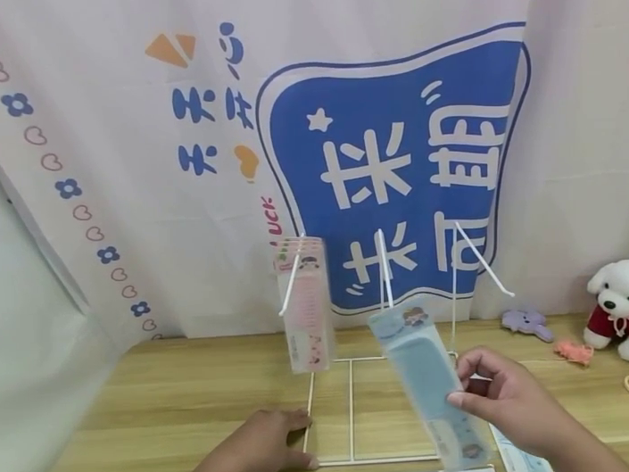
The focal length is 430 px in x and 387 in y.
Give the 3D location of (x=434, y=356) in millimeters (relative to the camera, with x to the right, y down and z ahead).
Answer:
(122, 137, 419)

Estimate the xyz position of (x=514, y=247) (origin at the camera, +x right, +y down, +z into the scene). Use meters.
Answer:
(0.345, 0.021, 0.706)

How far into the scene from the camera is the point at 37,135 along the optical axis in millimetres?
680

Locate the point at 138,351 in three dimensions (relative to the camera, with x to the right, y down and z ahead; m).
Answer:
(-0.327, 0.242, 0.842)

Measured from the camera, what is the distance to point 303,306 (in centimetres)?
62.0

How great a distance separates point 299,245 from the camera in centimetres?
58.4

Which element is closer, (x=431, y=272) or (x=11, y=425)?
(x=11, y=425)

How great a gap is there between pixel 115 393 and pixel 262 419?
306 mm

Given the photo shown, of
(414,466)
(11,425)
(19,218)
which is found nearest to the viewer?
(414,466)

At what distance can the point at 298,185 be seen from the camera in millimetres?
619

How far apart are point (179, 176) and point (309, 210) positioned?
192 mm

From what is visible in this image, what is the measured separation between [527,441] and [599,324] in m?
0.437

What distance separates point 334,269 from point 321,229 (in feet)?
0.308

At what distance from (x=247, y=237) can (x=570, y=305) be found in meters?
0.617

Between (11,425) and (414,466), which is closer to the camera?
(414,466)

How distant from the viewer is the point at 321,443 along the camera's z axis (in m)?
0.600

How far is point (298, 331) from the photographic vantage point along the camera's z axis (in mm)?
641

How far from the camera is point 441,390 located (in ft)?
1.416

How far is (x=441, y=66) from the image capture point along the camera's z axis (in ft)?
1.751

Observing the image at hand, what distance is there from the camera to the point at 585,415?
22.87 inches

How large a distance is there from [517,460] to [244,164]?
23.54 inches

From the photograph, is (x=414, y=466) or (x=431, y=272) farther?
(x=431, y=272)

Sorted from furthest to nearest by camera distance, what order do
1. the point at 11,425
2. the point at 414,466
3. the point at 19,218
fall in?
1. the point at 19,218
2. the point at 11,425
3. the point at 414,466
